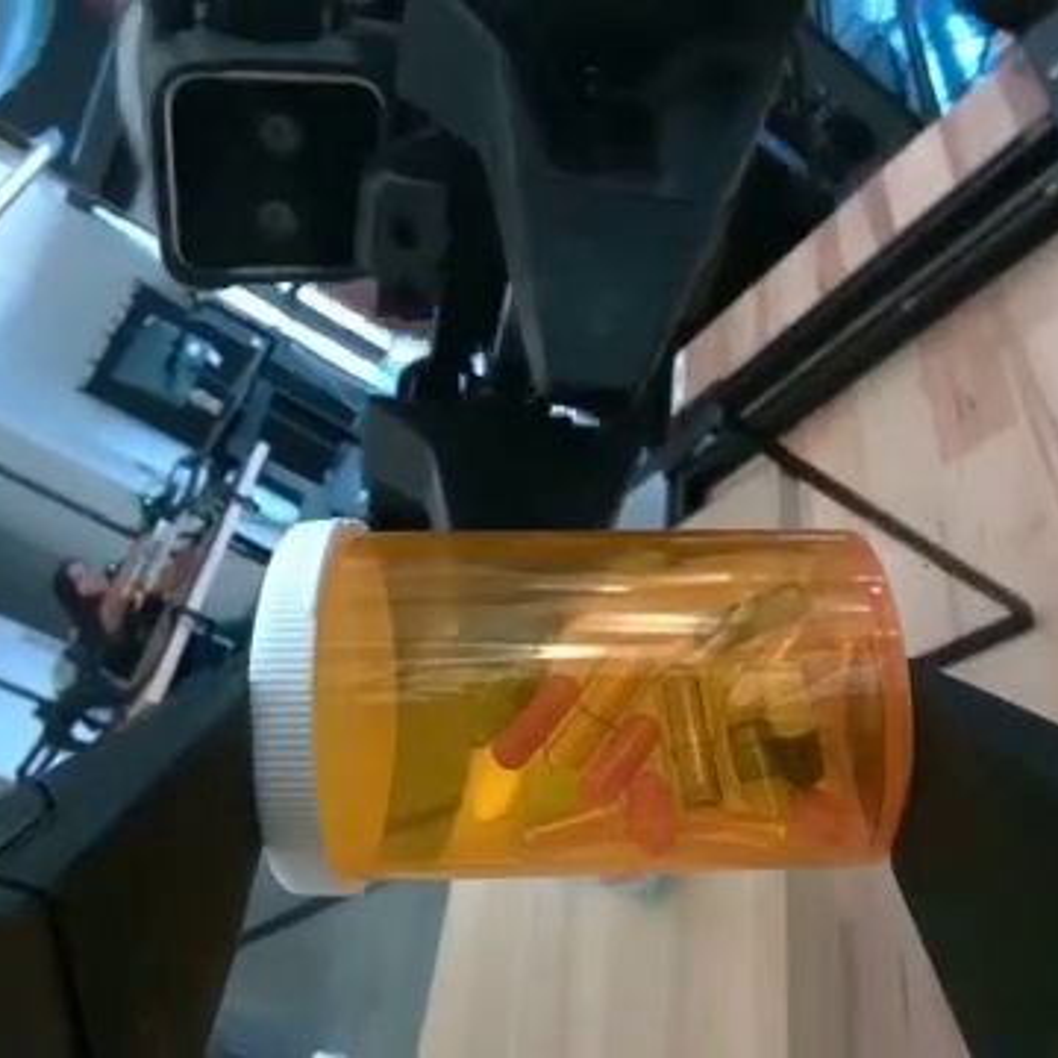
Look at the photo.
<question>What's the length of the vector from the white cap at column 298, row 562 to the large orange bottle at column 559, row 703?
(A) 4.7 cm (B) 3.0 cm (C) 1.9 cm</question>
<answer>(B)</answer>
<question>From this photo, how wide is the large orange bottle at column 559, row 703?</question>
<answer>3.5 cm</answer>
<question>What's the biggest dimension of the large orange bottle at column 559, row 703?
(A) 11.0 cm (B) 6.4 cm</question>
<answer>(B)</answer>
